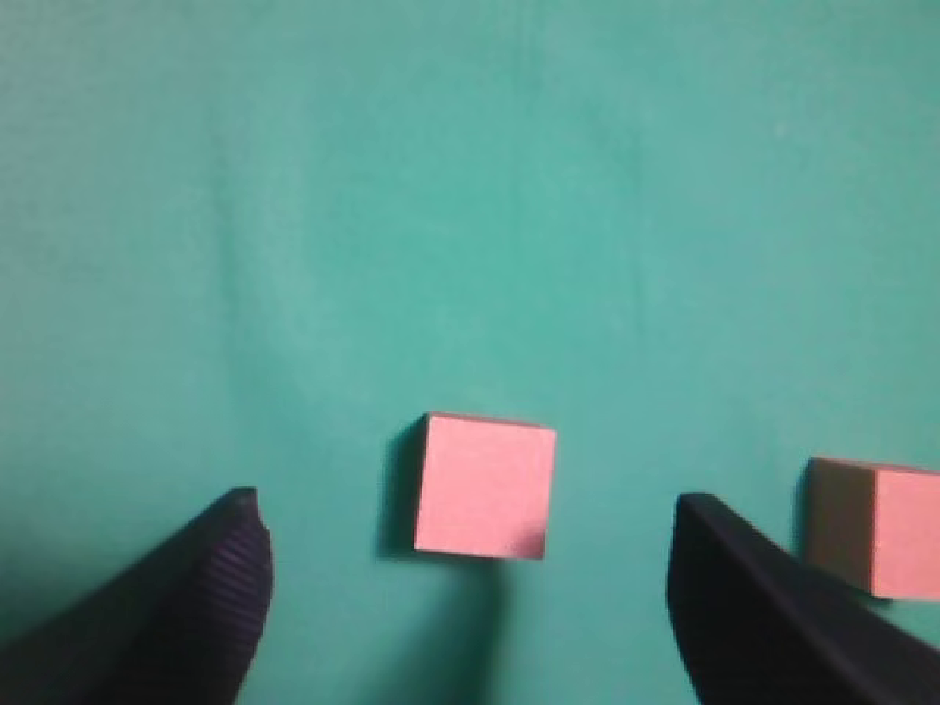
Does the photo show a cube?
yes

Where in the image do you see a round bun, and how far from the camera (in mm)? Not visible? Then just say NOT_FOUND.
NOT_FOUND

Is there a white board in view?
no

